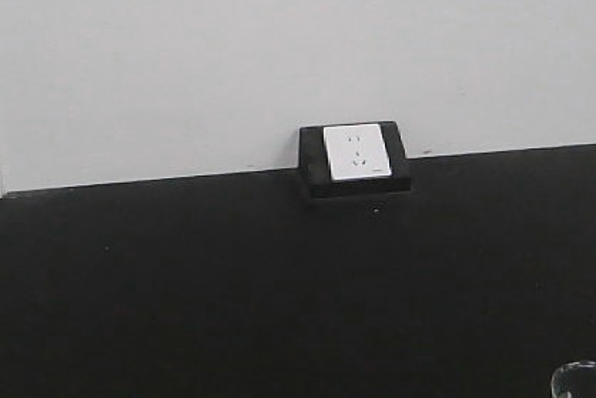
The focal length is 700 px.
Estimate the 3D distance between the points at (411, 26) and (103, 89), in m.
0.44
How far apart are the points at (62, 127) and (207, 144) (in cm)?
20.4
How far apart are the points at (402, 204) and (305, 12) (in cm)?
29.7
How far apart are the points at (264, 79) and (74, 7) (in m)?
0.27
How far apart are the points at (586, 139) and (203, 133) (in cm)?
61.7
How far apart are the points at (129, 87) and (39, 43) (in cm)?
12.9
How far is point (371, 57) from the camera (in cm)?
100.0
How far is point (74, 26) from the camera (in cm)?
91.1
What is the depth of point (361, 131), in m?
1.01
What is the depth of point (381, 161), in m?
0.98
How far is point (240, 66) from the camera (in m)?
0.98
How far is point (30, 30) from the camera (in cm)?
91.0
